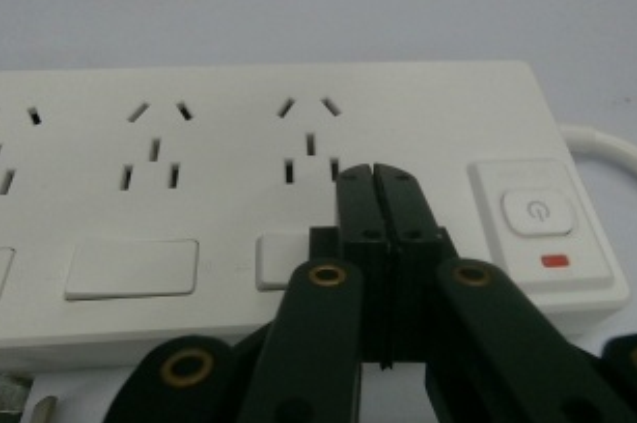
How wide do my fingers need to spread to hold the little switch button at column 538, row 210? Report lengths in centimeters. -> 2 centimeters
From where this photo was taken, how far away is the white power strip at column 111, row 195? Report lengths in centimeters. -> 12 centimeters
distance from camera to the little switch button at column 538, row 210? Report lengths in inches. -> 5 inches
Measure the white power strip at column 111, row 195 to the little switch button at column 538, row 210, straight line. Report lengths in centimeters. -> 11 centimeters
